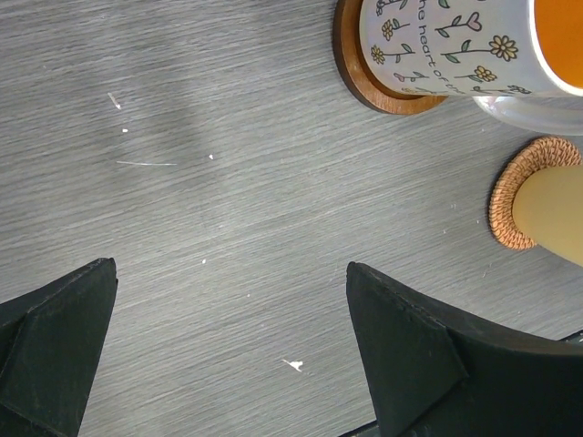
**Compute the distance between the fingertips and the patterned cup.
Options: 14.7 centimeters | 30.8 centimeters**
14.7 centimeters

**how far forward along the gripper's axis is the woven coaster @ (551, 152) relative to the finger tips
Options: 17.2 centimeters | 31.4 centimeters**
17.2 centimeters

**Operator check: the grooved wooden coaster @ (385, 100) left or right of TCP?
Options: left | right**
right

**Is the woven coaster @ (551, 152) left or right of the robot hand?
Options: left | right**
right

**Given the gripper's current pointing direction, how far ahead of the fingertips is the grooved wooden coaster @ (385, 100)?
Options: 15.1 centimeters | 28.1 centimeters | 97.1 centimeters | 52.2 centimeters**
15.1 centimeters

